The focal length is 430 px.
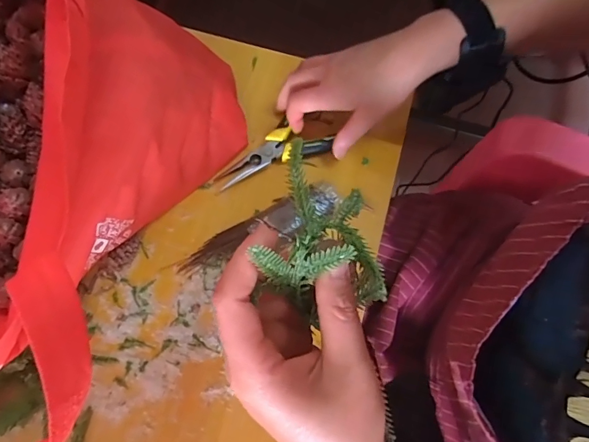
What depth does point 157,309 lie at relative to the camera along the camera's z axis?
0.37 metres

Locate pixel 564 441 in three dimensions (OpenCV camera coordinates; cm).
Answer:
(12.6, 10.3, 19.9)

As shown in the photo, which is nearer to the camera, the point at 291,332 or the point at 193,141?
the point at 291,332

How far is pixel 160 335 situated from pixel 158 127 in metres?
0.18

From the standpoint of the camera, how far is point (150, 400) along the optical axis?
1.153ft

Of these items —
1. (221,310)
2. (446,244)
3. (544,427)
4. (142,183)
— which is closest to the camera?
(221,310)

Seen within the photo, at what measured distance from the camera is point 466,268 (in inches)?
17.16

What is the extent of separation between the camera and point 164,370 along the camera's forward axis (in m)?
0.36

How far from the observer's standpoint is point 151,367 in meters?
0.36

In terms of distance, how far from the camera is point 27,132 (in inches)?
13.57

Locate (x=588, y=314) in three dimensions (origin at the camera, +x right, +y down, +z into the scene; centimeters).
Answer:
(15.1, 4.8, 21.8)

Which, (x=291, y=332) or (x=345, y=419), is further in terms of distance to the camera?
(x=291, y=332)

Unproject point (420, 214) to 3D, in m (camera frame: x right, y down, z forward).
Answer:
(0.135, -0.007, 0.455)

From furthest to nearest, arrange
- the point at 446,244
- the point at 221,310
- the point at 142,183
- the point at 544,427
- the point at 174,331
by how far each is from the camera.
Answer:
the point at 446,244, the point at 174,331, the point at 142,183, the point at 544,427, the point at 221,310

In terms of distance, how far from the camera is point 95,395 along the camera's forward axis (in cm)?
34.9

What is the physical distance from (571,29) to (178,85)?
1.033ft

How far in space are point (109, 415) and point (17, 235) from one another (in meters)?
0.16

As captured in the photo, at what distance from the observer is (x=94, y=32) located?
30.6 cm

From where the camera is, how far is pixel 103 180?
0.30m

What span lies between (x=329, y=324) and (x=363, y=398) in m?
0.04

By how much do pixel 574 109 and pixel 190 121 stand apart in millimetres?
1080

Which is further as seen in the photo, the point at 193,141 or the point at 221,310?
the point at 193,141

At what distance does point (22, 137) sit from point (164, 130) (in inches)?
4.61
